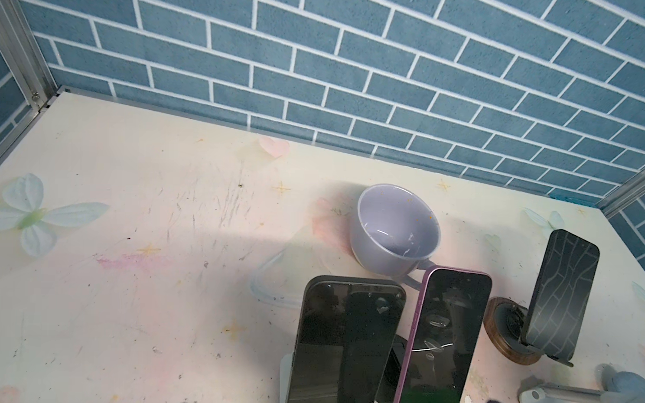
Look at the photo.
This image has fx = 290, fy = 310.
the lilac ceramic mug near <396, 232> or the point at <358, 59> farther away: The point at <358, 59>
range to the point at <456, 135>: 59.2 centimeters
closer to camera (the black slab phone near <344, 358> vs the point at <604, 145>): The black slab phone near <344, 358>
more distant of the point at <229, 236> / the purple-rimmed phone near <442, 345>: The point at <229, 236>
